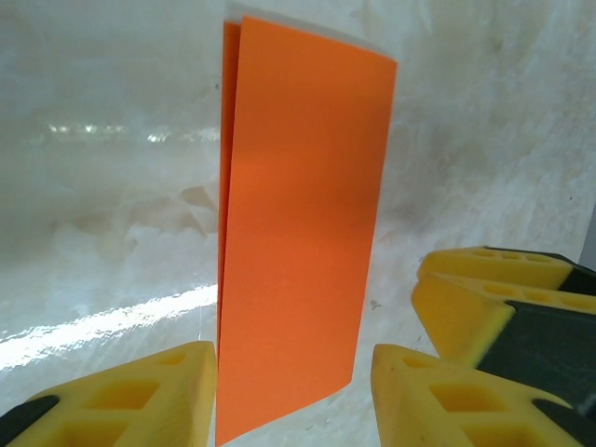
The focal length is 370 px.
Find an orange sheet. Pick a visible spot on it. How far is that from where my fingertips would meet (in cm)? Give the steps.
Where the fingertips would meet: at (295, 360), depth ≈ 9.4 cm
Orange sheet: at (303, 158), depth ≈ 16.6 cm
Forward = object depth − fingertip depth = 16.6 − 9.4 = 7.2 cm
Right of the fingertips ≈ 0.4 cm
Down from the fingertips ≈ -6.5 cm
Straight-line distance = √(forward² + right² + down²) = √(7.2² + 0.4² + (-6.5)²) = 9.7 cm
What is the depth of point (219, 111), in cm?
13.5
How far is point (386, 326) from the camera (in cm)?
24.9
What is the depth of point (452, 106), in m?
0.229
